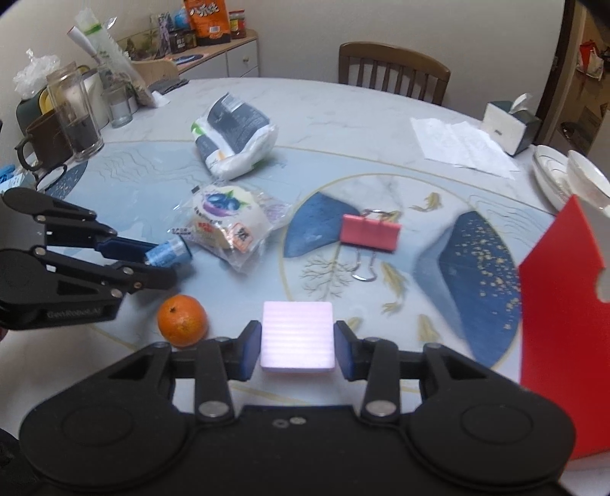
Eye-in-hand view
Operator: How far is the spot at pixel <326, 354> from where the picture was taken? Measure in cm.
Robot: The spot at pixel <326, 354> has a depth from the camera of 13.7 cm.
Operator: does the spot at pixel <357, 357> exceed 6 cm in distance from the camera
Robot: Yes
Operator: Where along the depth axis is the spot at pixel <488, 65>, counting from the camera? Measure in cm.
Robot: From the viewpoint of this photo, the spot at pixel <488, 65> is 76.2 cm away.
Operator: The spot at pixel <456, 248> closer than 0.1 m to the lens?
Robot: No
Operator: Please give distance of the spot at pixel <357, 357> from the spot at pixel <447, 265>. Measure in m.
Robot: The vector from the spot at pixel <357, 357> to the spot at pixel <447, 265> has a length of 0.187 m.
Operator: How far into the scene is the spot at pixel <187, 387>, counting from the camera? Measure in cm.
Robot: Looking through the camera, the spot at pixel <187, 387> is about 17.4 cm away.
